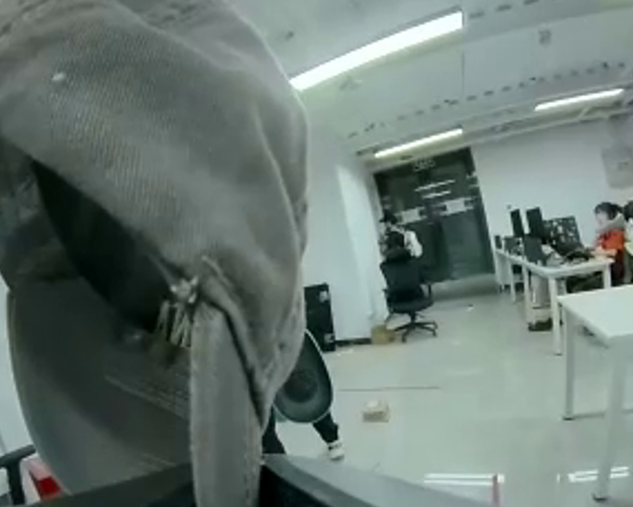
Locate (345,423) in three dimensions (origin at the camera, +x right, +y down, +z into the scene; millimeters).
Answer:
(253, 1288, 2393)

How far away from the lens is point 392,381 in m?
3.020

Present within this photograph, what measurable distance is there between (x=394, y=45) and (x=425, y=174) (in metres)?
3.565

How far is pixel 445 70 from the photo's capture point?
333.9cm

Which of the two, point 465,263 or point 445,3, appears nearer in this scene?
point 445,3

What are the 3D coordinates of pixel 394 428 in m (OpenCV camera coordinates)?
(0.589, 1.224, 2.222)

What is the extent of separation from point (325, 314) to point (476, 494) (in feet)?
10.086

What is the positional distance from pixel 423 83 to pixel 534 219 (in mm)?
1836

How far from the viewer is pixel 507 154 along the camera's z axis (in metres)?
4.967

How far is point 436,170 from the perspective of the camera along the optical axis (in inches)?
208.98

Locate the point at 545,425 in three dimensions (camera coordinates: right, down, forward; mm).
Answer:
(1496, 1034, 1823)

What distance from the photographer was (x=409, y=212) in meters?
5.445

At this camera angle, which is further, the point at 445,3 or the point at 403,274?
the point at 403,274

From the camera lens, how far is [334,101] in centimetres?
358.6

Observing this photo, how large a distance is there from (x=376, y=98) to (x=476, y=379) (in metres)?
3.083

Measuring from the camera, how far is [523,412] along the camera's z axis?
6.679 feet

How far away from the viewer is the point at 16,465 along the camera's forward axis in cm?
88.1

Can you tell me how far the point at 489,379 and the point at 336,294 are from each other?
85.03 inches

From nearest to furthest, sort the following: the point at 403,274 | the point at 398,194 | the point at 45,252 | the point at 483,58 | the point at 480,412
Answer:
the point at 45,252 < the point at 480,412 < the point at 483,58 < the point at 403,274 < the point at 398,194

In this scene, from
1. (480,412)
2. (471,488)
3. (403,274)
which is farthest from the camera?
(403,274)

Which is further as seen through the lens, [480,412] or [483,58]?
[483,58]

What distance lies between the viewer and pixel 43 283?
10.9cm

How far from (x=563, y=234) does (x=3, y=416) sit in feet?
13.743
